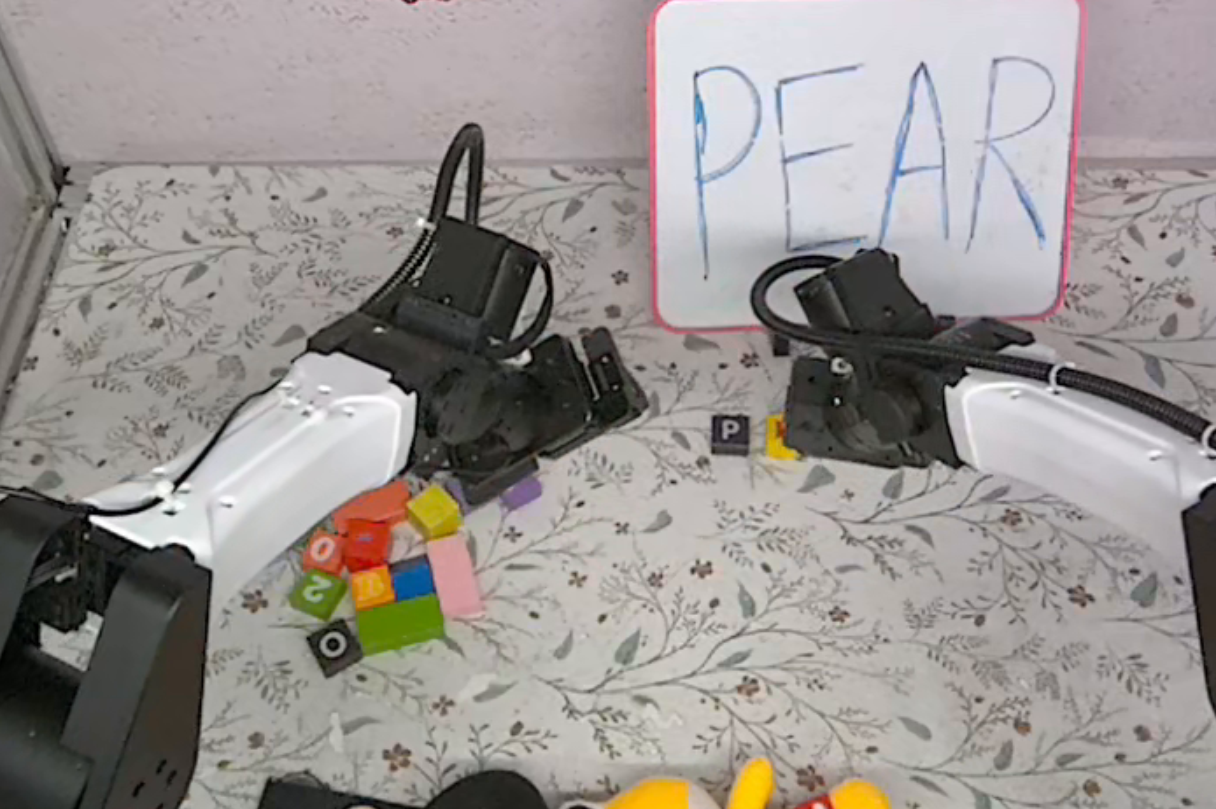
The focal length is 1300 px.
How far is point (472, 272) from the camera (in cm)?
73.4
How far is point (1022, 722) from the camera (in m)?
0.903
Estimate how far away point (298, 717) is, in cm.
90.5
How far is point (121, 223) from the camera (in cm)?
120.3
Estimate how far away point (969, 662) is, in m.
0.927
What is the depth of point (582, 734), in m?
0.898
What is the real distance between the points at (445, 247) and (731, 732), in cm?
40.5
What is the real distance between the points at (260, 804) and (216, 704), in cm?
8.5
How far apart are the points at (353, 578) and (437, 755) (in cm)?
14.7
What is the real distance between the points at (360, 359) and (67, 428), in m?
0.511
